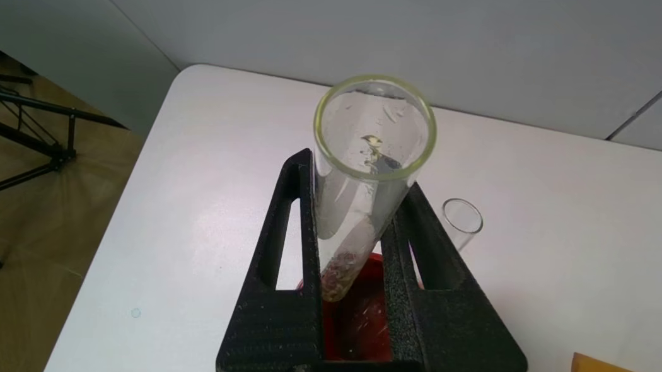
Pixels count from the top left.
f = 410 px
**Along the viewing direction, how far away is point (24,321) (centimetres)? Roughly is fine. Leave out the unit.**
124

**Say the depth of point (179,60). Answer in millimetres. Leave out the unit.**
425

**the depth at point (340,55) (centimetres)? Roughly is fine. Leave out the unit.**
32

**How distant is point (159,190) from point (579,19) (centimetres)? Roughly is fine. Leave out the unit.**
35

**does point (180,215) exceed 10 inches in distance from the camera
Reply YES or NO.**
YES

